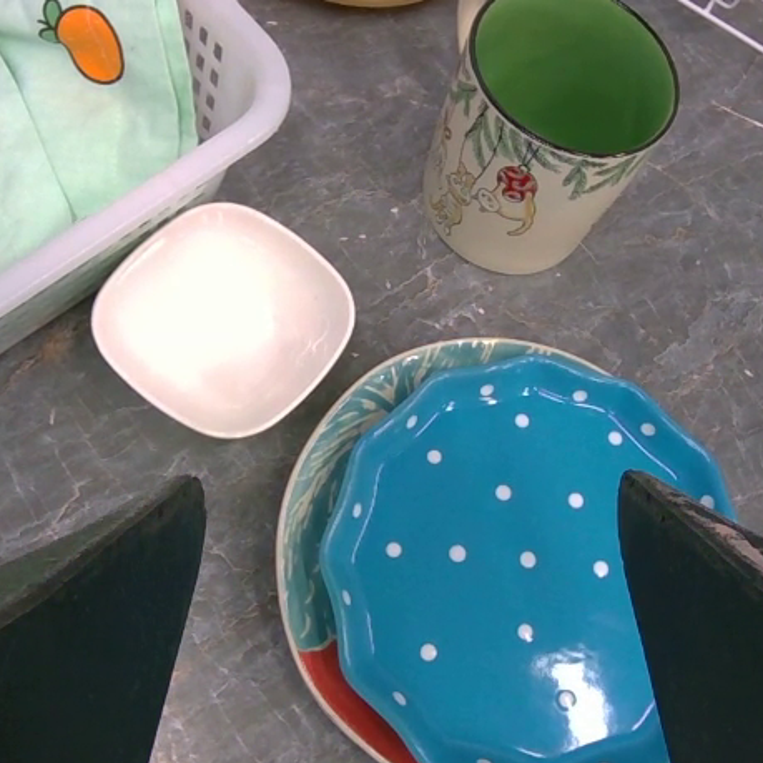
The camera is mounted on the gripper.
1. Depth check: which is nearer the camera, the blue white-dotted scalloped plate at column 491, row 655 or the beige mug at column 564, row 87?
blue white-dotted scalloped plate
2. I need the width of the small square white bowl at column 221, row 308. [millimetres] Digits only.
102
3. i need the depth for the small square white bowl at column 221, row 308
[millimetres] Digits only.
347
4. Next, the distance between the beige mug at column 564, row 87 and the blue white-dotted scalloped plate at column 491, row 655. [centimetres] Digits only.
29.1
